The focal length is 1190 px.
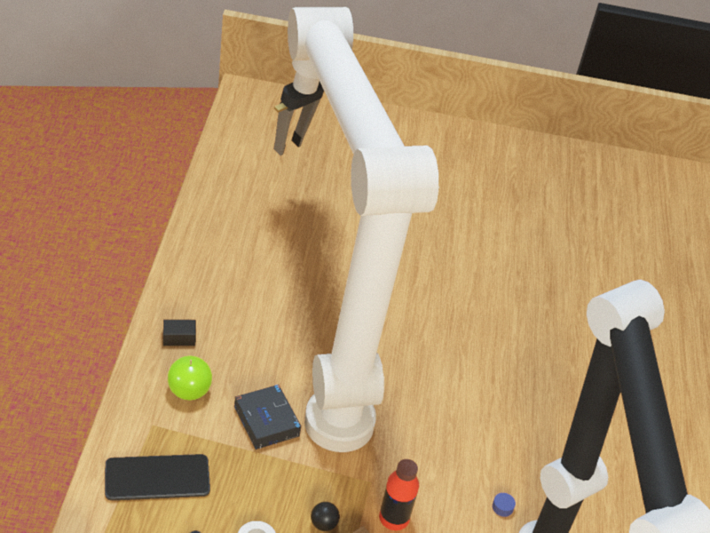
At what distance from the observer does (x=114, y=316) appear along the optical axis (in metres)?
3.239

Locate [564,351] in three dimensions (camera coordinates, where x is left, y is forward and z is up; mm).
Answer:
(-365, 2080, -148)

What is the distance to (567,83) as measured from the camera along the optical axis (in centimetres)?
244.1

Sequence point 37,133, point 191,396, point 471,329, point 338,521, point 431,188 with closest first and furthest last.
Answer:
point 431,188 → point 338,521 → point 191,396 → point 471,329 → point 37,133

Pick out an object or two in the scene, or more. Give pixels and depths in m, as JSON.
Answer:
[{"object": "cap", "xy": [503, 505], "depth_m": 1.809}, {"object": "block", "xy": [179, 332], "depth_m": 1.954}]

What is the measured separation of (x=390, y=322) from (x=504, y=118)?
655 millimetres

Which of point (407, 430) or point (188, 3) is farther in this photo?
point (188, 3)

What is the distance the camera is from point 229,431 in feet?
6.106

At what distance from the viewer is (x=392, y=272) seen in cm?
160.6

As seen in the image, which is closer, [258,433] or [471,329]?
[258,433]

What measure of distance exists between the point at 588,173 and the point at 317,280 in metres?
0.672

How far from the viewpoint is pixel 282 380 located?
194.9cm

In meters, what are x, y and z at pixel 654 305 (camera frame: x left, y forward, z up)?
(-0.357, 1.424, -0.046)

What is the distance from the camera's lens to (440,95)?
2502 mm

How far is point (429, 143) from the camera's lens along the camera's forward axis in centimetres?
245.4

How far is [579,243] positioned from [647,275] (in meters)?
0.140

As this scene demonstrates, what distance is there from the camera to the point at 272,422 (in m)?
1.849

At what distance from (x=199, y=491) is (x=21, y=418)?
4.379 feet
